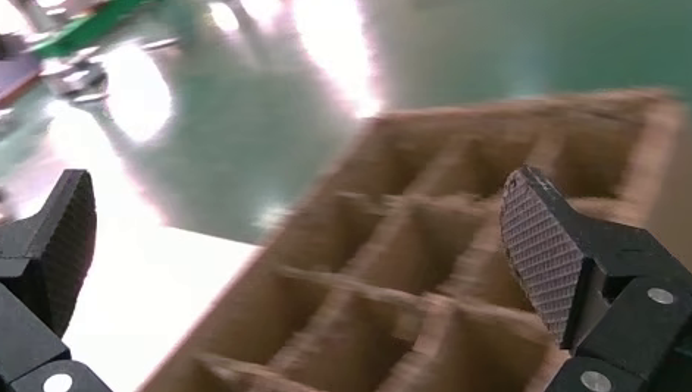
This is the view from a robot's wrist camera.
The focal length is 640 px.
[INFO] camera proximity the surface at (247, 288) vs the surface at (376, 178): surface at (247, 288)
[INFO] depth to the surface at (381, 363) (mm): 461
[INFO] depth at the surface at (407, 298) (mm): 442
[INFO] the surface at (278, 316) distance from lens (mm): 500
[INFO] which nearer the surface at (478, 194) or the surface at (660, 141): surface at (660, 141)
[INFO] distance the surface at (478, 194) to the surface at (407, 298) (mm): 146
